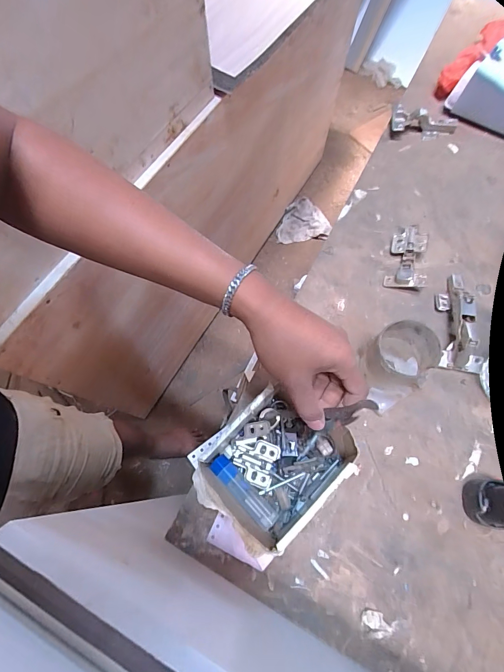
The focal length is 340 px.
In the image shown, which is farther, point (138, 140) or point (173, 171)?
point (173, 171)

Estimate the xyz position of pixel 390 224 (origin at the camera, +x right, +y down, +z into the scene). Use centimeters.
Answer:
(22.8, -18.5, 56.3)

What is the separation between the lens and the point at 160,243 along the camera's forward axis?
0.925 feet

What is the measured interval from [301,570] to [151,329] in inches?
26.51

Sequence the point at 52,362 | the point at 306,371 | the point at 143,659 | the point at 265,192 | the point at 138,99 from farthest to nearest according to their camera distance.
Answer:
the point at 265,192
the point at 52,362
the point at 138,99
the point at 306,371
the point at 143,659

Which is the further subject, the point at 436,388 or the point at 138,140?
the point at 138,140

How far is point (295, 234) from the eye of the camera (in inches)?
61.08

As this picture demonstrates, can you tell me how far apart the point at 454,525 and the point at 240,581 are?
264 millimetres

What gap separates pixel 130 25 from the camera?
0.451 metres

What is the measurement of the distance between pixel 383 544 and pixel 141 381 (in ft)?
2.675

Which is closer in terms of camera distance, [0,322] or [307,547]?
[307,547]

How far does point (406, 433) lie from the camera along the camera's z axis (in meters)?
0.448

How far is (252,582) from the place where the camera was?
15.47 inches

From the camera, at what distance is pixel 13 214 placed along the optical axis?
0.285m

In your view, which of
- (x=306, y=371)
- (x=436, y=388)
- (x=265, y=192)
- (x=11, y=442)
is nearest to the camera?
(x=306, y=371)

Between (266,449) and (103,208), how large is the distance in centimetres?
31.5

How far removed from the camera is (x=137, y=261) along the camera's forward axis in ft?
0.980

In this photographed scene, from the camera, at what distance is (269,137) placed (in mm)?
973

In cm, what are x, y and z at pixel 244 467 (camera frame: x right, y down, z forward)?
(-1.0, 15.9, 41.1)

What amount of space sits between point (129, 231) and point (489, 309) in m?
0.509

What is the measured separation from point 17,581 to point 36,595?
1.7 centimetres

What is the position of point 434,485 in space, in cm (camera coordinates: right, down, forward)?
(22.9, 18.7, 42.6)

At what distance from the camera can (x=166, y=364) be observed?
115.1cm
